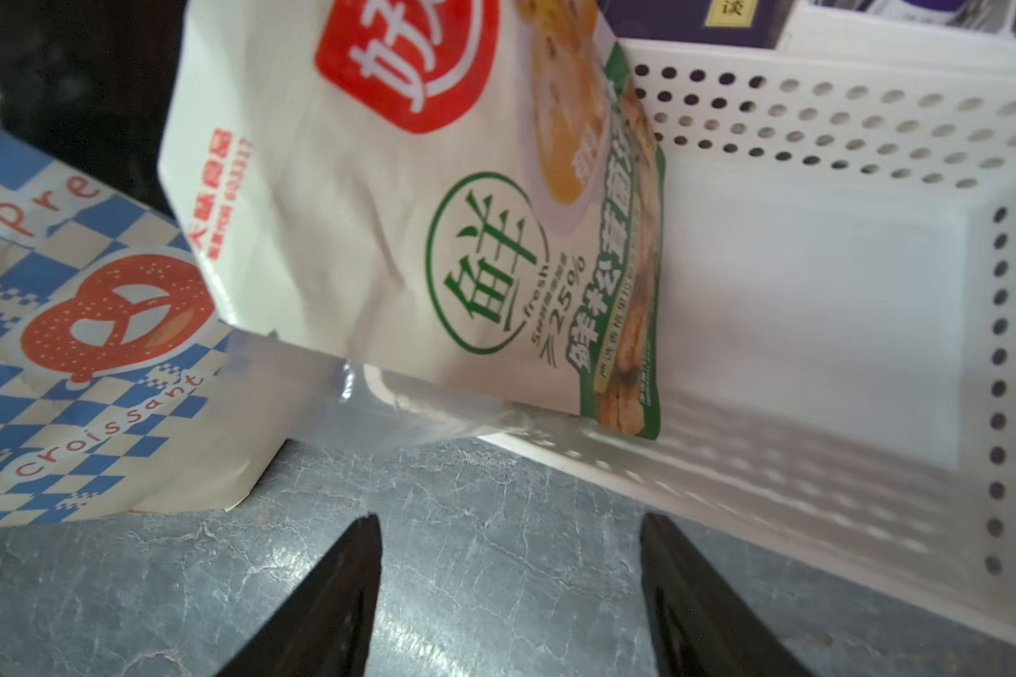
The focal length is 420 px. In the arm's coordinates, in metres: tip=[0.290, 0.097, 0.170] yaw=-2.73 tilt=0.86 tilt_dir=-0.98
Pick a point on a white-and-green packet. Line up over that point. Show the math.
White-and-green packet: at (432, 199)
Going straight down, the gripper lands at: (562, 505)
Gap right in the image ≈ -0.012 m
Gap up in the image ≈ 0.068 m
Image right, in the arm's axes = (cos(yaw), sin(yaw)) = (cos(-2.73), sin(-2.73)) = (-0.916, -0.400)
Image up, in the arm's axes = (-sin(yaw), cos(yaw)) = (0.400, -0.916)
Move = gap right * image right + gap up * image up = -0.012 * (-0.916, -0.400) + 0.068 * (0.400, -0.916) = (0.038, -0.057) m
Target = tip + move = (0.290, 0.097) + (0.038, -0.057) = (0.328, 0.040) m
Length of the move = sqrt(0.038^2 + (-0.057)^2) = 0.069 m
Lined up before the move (within 0.02 m)? 0.069 >= 0.02, so no
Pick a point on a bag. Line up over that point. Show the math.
Bag: at (45, 338)
Going straight down, the gripper lands at: (562, 505)
Gap right in the image ≈ -0.127 m
Gap up in the image ≈ 0.044 m
Image right, in the arm's axes = (cos(yaw), sin(yaw)) = (cos(-2.73), sin(-2.73)) = (-0.916, -0.400)
Image up, in the arm's axes = (-sin(yaw), cos(yaw)) = (0.400, -0.916)
Move = gap right * image right + gap up * image up = -0.127 * (-0.916, -0.400) + 0.044 * (0.400, -0.916) = (0.134, 0.010) m
Target = tip + move = (0.290, 0.097) + (0.134, 0.010) = (0.424, 0.107) m
Length of the move = sqrt(0.134^2 + 0.010^2) = 0.134 m
Lined up before the move (within 0.02 m)? 0.134 >= 0.02, so no
